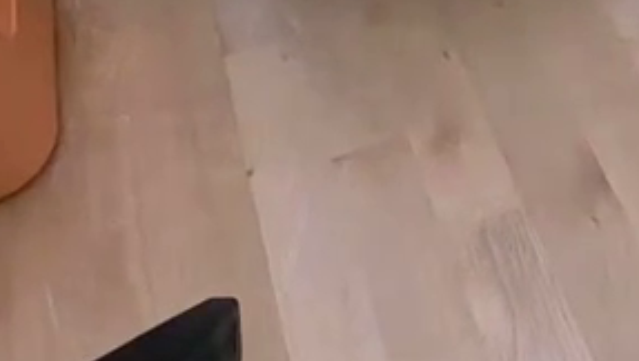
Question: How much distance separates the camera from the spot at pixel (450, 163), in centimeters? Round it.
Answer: approximately 40 cm

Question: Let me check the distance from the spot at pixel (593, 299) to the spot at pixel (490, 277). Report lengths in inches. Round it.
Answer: approximately 2 in

